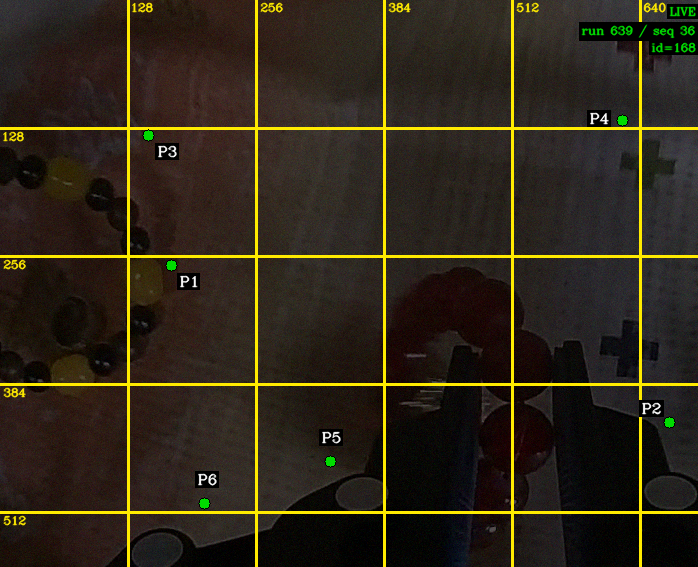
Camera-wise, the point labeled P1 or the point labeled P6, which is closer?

point labeled P6

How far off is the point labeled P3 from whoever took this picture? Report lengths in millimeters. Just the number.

221

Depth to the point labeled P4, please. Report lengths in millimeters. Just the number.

182

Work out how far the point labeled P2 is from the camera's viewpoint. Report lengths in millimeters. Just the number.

158

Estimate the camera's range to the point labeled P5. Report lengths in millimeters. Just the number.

177

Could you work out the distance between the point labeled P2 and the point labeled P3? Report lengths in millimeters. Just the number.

187

